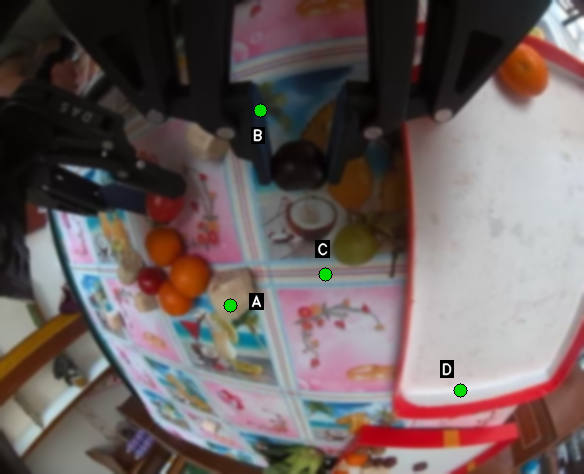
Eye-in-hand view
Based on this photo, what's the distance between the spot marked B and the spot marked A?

About 12.9 cm.

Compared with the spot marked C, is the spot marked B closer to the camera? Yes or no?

yes

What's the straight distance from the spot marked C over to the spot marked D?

Around 19.0 cm, point to point.

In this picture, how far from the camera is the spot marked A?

The spot marked A sits about 16.0 cm away.

